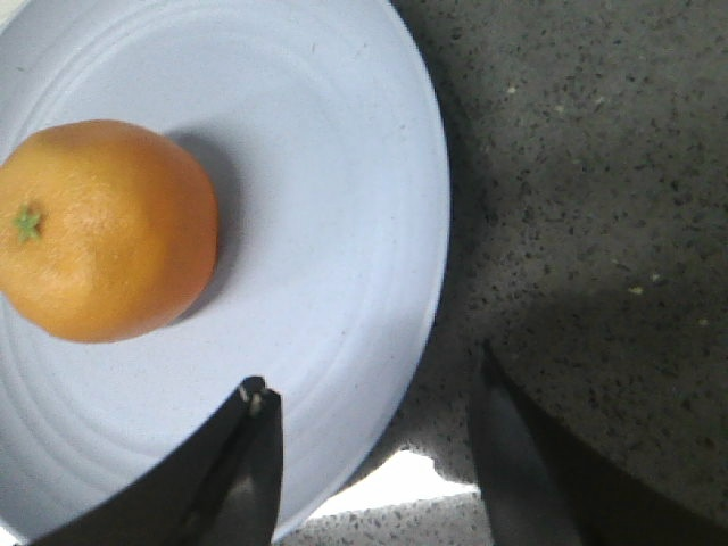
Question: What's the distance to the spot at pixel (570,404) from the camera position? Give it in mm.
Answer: Somewhere near 166mm.

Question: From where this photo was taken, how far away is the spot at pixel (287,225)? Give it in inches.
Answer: That's 8.0in.

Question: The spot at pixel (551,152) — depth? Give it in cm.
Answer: About 17.9cm from the camera.

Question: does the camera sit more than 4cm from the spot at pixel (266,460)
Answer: yes

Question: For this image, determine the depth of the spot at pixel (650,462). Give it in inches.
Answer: Around 6.2in.

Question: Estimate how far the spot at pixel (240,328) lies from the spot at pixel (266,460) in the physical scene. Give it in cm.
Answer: Somewhere around 12.2cm.

